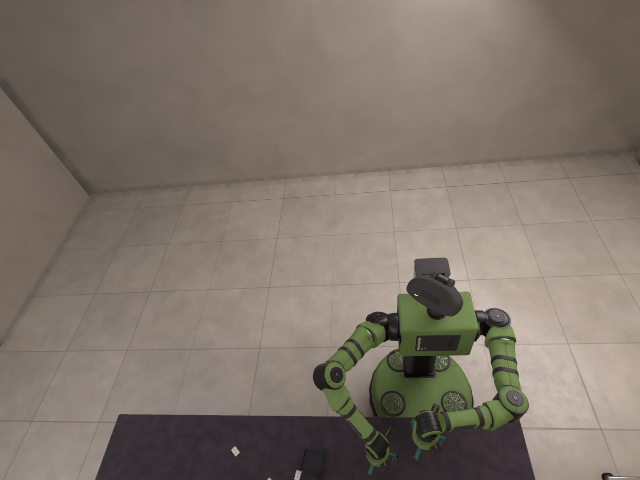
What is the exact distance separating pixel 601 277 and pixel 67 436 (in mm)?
3719

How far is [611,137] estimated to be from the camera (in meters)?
3.303

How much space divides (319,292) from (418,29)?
79.27 inches

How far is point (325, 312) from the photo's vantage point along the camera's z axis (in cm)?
280.7

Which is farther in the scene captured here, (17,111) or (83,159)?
(83,159)

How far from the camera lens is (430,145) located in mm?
3457

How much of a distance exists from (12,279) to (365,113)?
3.205 meters

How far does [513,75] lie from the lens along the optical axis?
9.633 feet

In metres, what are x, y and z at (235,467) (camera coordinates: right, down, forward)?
(-0.342, 0.920, 1.564)

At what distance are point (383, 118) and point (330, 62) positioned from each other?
2.145 feet

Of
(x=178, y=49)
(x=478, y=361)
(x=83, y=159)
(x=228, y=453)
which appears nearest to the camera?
(x=228, y=453)

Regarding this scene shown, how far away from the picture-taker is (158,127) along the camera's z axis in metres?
3.455

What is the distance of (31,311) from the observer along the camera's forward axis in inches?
126.34

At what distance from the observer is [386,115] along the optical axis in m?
3.250

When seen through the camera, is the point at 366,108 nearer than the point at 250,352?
No

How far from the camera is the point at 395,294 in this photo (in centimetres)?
282.0

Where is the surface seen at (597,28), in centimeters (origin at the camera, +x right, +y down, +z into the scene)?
(190.7, -145.4, 265.8)

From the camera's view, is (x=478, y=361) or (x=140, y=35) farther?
(x=140, y=35)

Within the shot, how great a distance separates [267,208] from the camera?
141.86 inches

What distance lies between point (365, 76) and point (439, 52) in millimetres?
559

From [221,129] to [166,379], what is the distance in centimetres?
210.0

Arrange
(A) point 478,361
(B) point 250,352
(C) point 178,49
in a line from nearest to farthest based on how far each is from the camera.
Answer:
(A) point 478,361 → (B) point 250,352 → (C) point 178,49

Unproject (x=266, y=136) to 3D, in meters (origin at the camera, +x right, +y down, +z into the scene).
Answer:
(-0.480, -0.929, 3.471)
